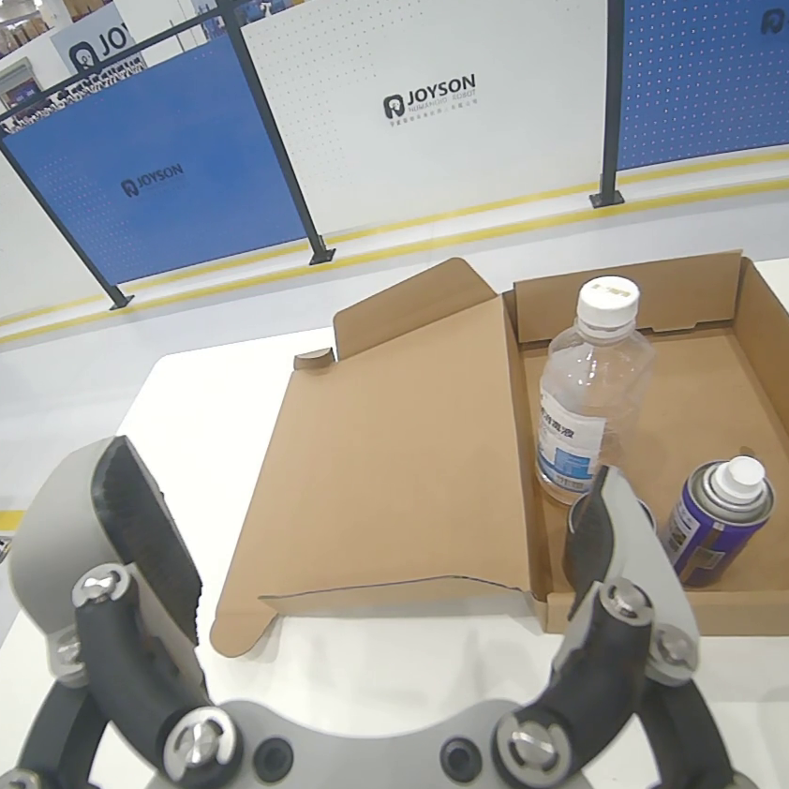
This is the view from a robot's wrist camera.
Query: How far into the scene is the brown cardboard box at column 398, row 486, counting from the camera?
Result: It's about 372 mm away.
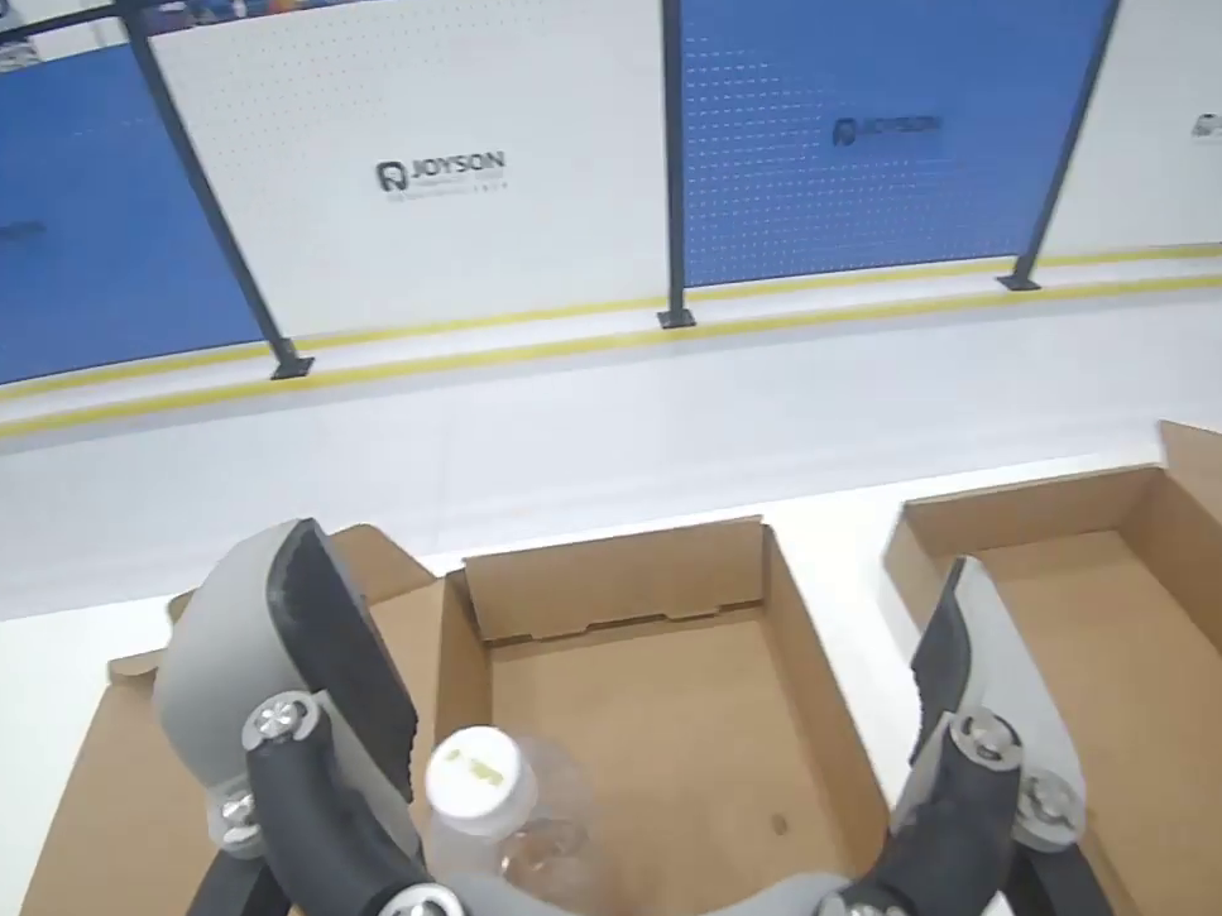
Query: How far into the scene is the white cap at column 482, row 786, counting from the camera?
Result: It's about 183 mm away.
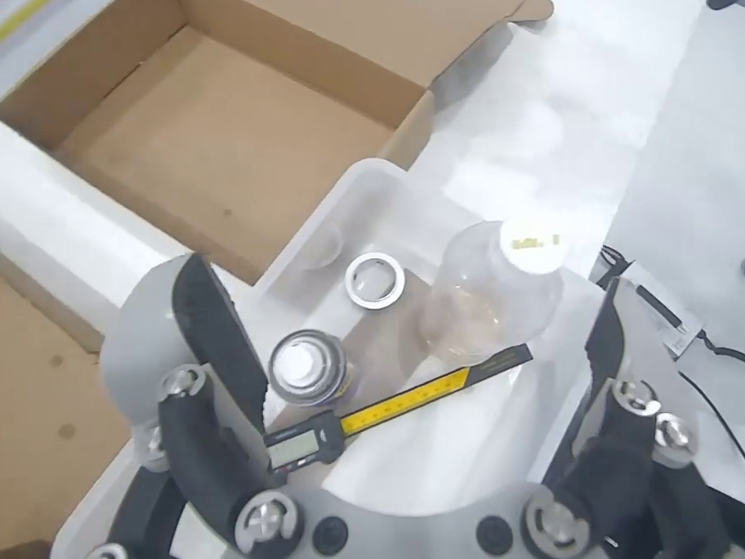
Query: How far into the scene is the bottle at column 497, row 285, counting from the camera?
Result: It's about 169 mm away.
